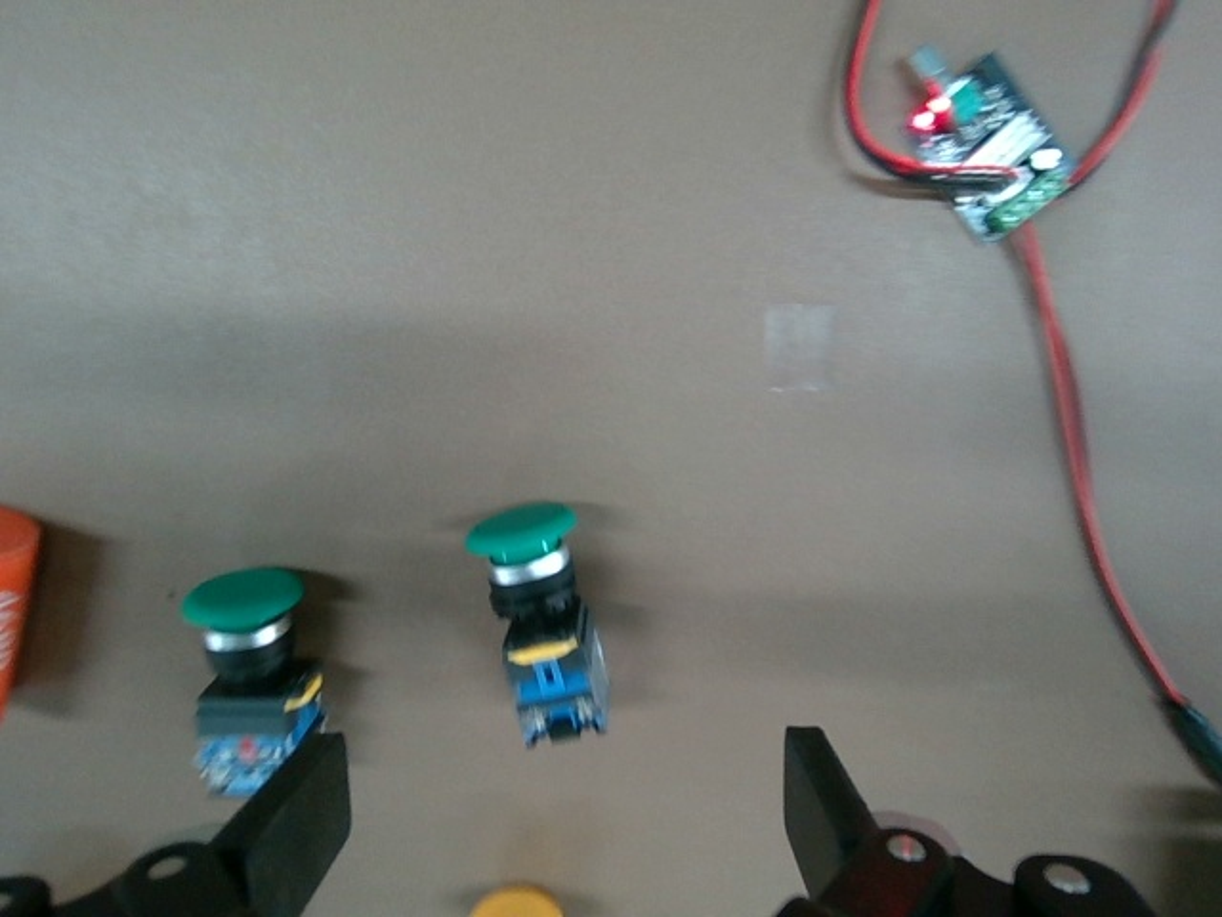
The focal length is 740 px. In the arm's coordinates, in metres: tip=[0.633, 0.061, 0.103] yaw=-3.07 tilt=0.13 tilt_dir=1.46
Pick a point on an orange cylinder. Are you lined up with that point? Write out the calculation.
Orange cylinder: at (10, 604)
Spot straight below the gripper: (596, 568)
Offset right in the image ~ -0.205 m
Offset up in the image ~ -0.003 m
Image right, in the arm's axes = (cos(yaw), sin(yaw)) = (cos(-3.07), sin(-3.07)) = (-0.997, -0.072)
Image up, in the arm's axes = (-sin(yaw), cos(yaw)) = (0.072, -0.997)
Move = offset right * image right + offset up * image up = -0.205 * (-0.997, -0.072) + (-0.003) * (0.072, -0.997) = (0.204, 0.018) m
Goal = tip + move = (0.633, 0.061) + (0.204, 0.018) = (0.837, 0.079) m
Distance to move = sqrt(0.204**2 + 0.018**2) = 0.205 m
Lined up (within 0.02 m)? 0.205 >= 0.02, so no
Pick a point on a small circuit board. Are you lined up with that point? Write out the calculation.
Small circuit board: at (993, 138)
Spot straight below the gripper: (596, 568)
Offset right in the image ~ 0.132 m
Offset up in the image ~ 0.146 m
Image right, in the arm's axes = (cos(yaw), sin(yaw)) = (cos(-3.07), sin(-3.07)) = (-0.997, -0.072)
Image up, in the arm's axes = (-sin(yaw), cos(yaw)) = (0.072, -0.997)
Move = offset right * image right + offset up * image up = 0.132 * (-0.997, -0.072) + 0.146 * (0.072, -0.997) = (-0.121, -0.155) m
Goal = tip + move = (0.633, 0.061) + (-0.121, -0.155) = (0.512, -0.094) m
Distance to move = sqrt((-0.121)**2 + (-0.155)**2) = 0.197 m
Lined up (within 0.02 m)? 0.197 >= 0.02, so no
